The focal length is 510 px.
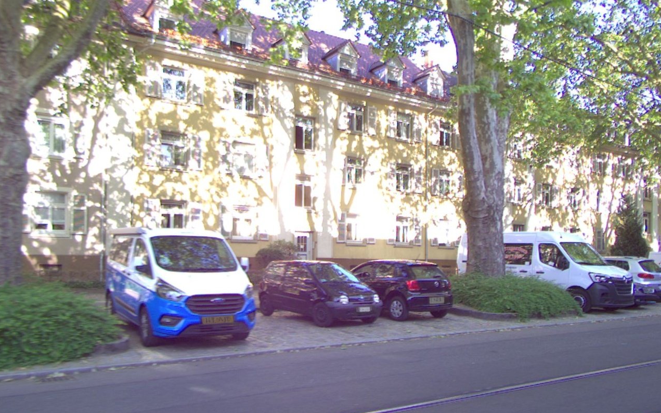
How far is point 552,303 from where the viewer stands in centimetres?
1445

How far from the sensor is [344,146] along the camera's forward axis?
28.1 metres

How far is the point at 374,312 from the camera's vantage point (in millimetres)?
12377

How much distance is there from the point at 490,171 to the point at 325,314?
7.06 metres

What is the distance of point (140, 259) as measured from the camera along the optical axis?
8.78 m

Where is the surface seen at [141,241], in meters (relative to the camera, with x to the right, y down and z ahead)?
(-3.51, 0.61, 9.20)

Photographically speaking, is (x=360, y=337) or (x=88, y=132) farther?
(x=88, y=132)

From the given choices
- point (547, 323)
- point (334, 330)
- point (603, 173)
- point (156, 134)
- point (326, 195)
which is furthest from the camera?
point (603, 173)

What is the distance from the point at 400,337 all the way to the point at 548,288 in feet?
21.1

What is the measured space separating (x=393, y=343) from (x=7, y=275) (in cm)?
691

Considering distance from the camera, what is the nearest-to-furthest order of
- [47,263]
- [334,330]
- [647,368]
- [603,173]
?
[647,368] → [334,330] → [47,263] → [603,173]

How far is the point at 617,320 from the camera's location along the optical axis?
44.1 feet

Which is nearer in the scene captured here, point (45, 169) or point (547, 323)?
point (547, 323)

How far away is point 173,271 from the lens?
27.6 ft

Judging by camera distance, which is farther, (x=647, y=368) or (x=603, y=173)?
(x=603, y=173)

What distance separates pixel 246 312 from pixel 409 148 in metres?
23.5

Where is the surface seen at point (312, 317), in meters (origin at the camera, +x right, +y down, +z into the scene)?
(-0.42, 2.41, 11.47)

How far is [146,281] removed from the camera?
855 cm

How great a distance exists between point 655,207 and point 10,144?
170 ft

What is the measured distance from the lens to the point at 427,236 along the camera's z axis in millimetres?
31276

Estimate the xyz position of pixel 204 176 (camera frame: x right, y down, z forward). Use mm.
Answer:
(-5776, -1335, 23221)

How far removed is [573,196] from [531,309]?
29972mm

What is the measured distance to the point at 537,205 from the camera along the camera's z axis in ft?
124
